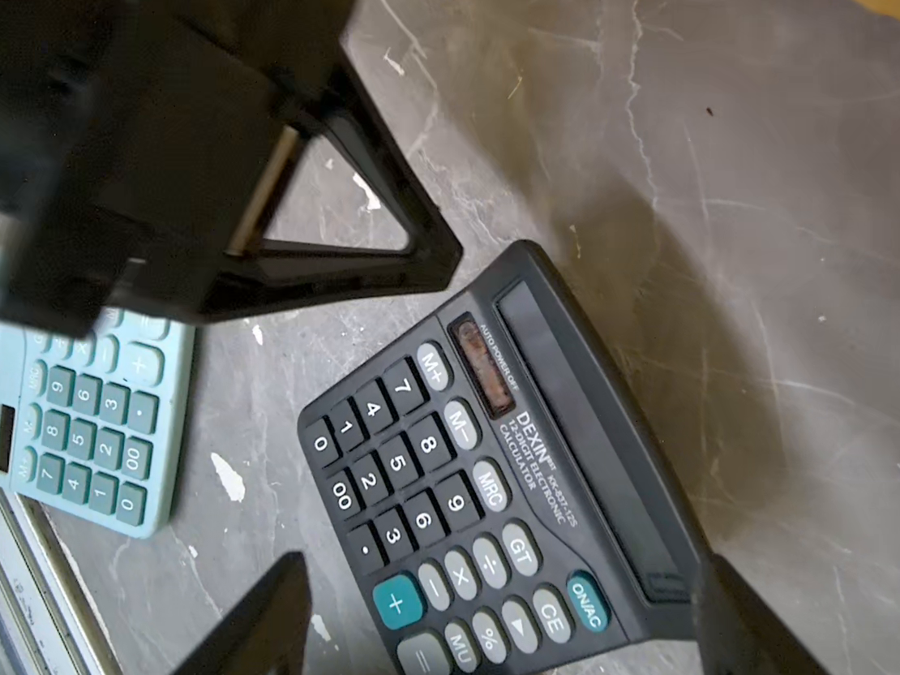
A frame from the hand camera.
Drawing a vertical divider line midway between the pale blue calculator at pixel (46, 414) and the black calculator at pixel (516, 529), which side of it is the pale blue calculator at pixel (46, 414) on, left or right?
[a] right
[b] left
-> b
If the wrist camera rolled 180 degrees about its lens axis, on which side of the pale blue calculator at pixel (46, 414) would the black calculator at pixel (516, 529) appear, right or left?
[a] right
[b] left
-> b
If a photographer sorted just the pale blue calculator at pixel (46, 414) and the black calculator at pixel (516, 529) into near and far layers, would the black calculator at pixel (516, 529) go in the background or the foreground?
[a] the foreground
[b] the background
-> a
